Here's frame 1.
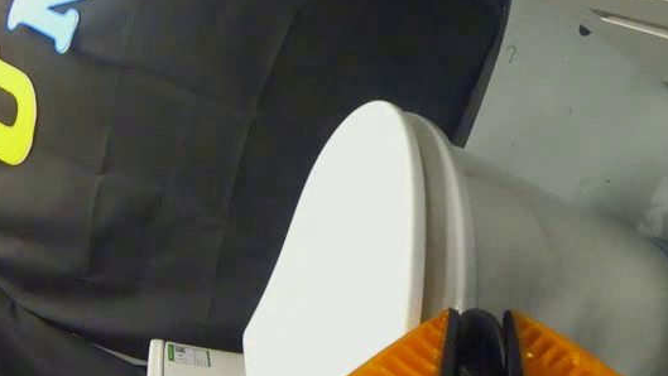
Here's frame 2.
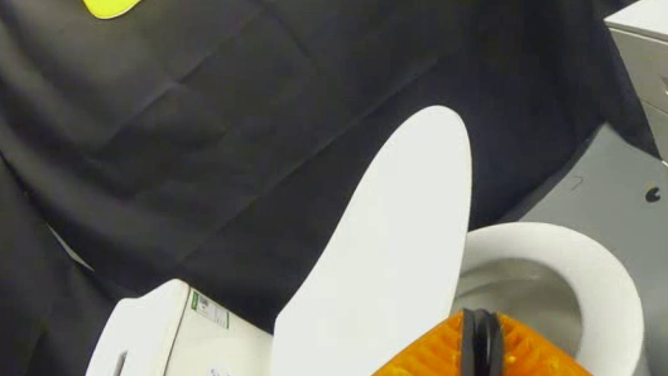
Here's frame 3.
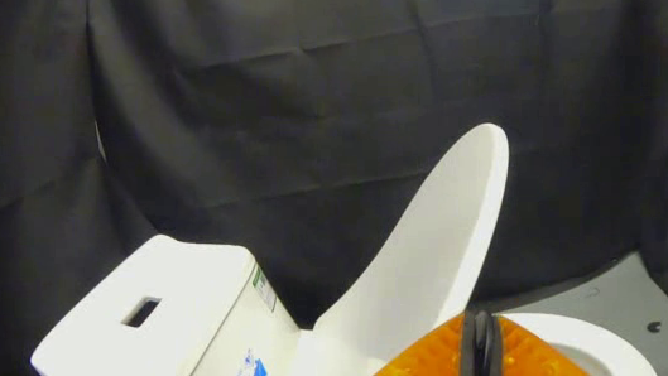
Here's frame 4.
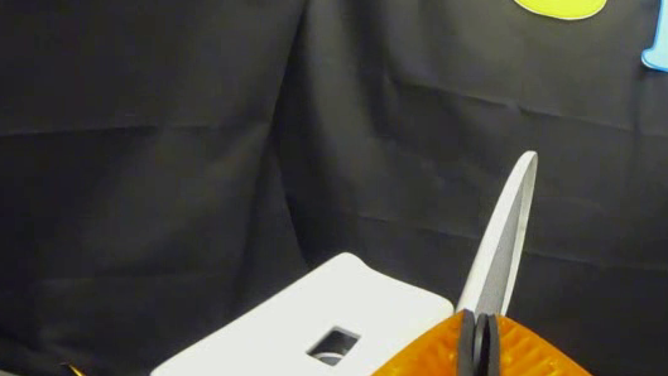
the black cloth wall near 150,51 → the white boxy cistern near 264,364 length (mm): 702
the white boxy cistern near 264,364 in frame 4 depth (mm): 368
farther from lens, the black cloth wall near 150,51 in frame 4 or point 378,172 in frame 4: point 378,172 in frame 4
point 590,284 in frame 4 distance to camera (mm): 892
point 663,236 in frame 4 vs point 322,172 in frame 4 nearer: point 663,236 in frame 4
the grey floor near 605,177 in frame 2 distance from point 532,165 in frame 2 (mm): 239
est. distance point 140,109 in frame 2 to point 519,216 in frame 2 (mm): 1098
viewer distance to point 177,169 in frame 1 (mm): 988
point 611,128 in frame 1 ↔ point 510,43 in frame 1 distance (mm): 445
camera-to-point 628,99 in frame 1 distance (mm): 479
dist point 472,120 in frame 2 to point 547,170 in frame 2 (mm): 314
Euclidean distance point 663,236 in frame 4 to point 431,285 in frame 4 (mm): 640
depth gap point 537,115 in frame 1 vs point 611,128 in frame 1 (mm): 184
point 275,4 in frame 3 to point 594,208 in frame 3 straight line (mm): 1100
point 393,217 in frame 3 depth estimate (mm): 1086
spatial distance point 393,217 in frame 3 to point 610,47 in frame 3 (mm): 792
